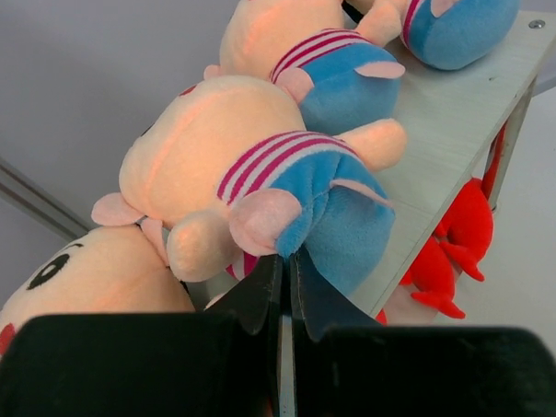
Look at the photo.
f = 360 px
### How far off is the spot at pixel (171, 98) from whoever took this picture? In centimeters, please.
It's about 50.0 cm away.

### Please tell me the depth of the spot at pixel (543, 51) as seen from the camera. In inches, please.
I'd estimate 11.3 in.

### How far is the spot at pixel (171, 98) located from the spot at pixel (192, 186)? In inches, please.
Roughly 14.6 in.

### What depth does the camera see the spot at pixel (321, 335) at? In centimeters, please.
Approximately 4.1 cm.

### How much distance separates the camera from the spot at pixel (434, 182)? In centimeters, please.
It's roughly 24.8 cm from the lens.

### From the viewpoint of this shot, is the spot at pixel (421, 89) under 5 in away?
No.

